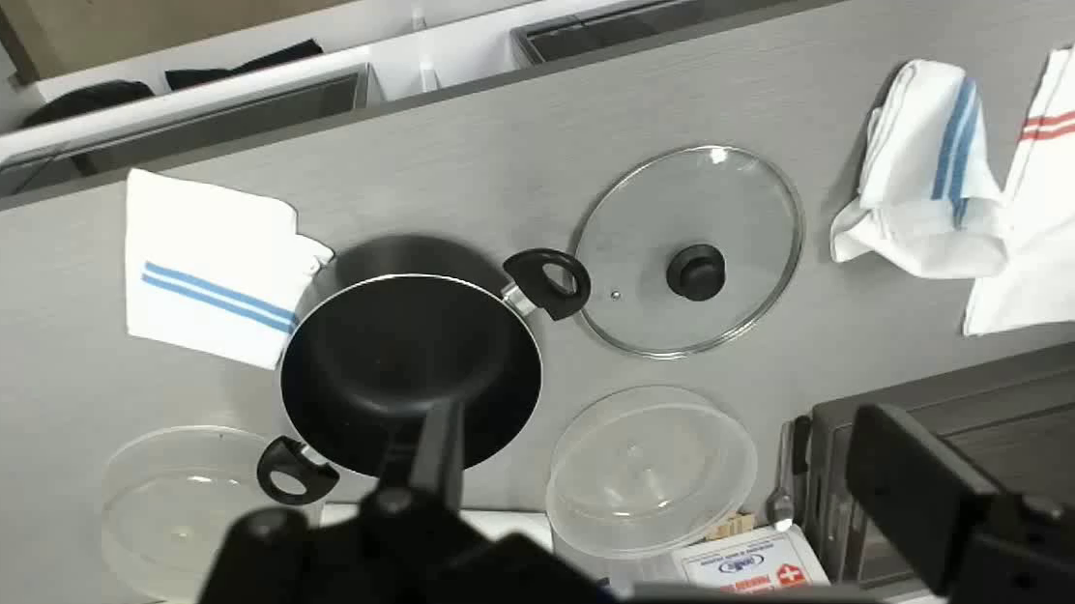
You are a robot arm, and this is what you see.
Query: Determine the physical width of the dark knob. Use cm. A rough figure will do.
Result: Somewhere near 6 cm.
